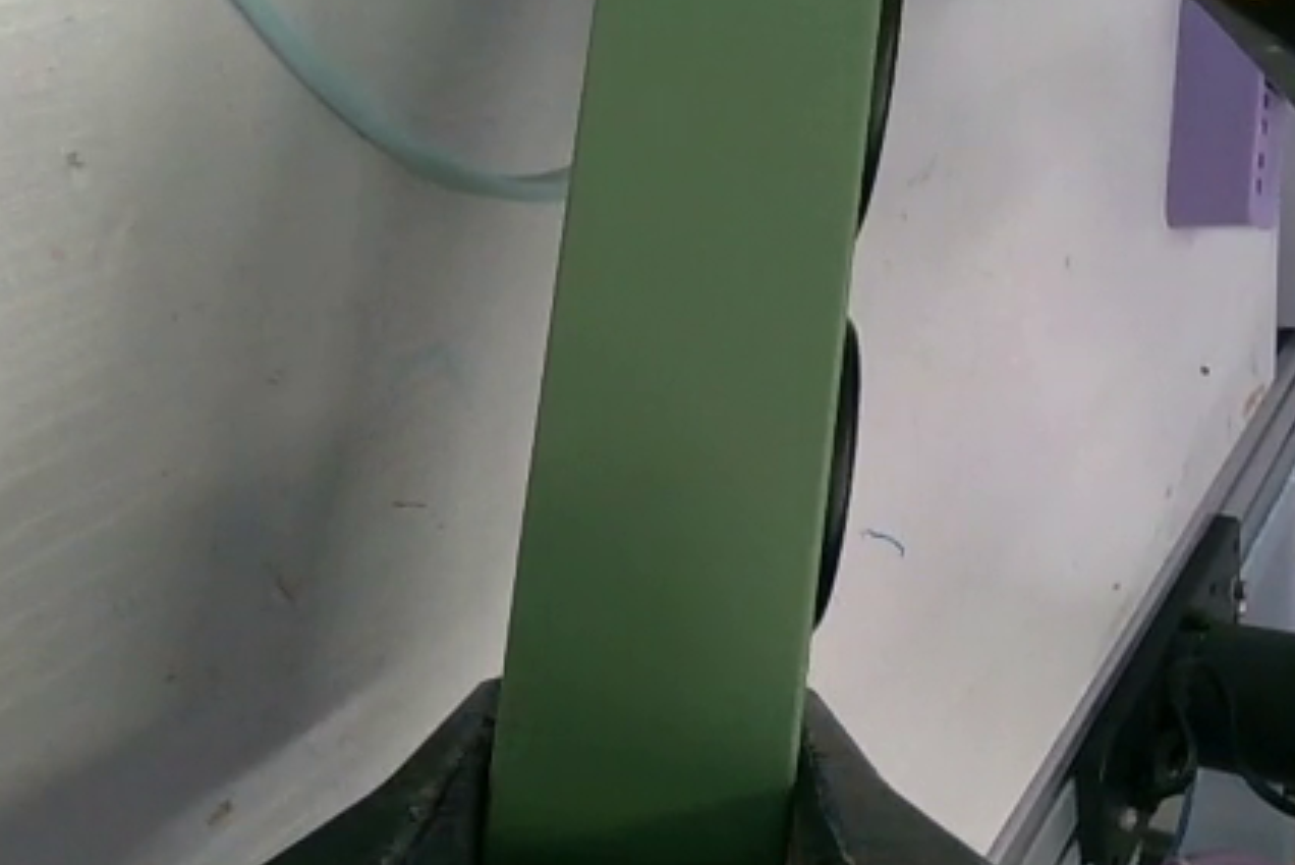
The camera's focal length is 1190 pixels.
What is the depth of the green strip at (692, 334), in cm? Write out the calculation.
Physical size ≈ 2.7 cm
Opposite edges: (554, 319), (839, 350)
Size in pixels = sqrt((839 - 554)^2 + (350 - 319)^2) = 287 px
Distance from the camera = focal length * physical size / size in pixels = 1190 * 2.7 / 287 = 11.2 cm
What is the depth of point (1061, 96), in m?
0.36
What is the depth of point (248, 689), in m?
0.15
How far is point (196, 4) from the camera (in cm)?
13.6
